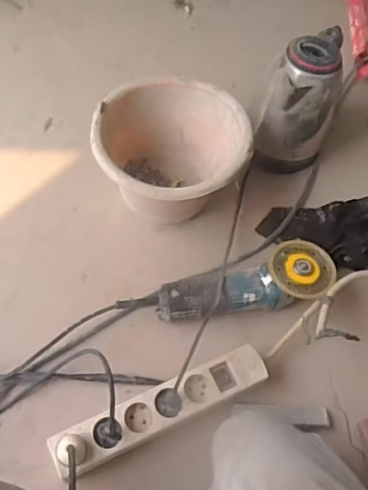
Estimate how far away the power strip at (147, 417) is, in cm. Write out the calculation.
Edges: (53, 463), (262, 358)
Physical size ~ 31.5 cm
Size in the image = sqrt((262 - 53)**2 + (463 - 358)**2) = 234 px
Focal length ~ 520 px
Distance = focal length * physical size / size in the image = 520 * 31.5 / 234 = 70.0 cm
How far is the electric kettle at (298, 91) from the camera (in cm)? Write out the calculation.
Edges: (328, 28), (286, 173)
Physical size ~ 27.4 cm
Size in the image = sqrt((328 - 286)**2 + (173 - 28)**2) = 151 px
Distance = focal length * physical size / size in the image = 520 * 27.4 / 151 = 94.4 cm
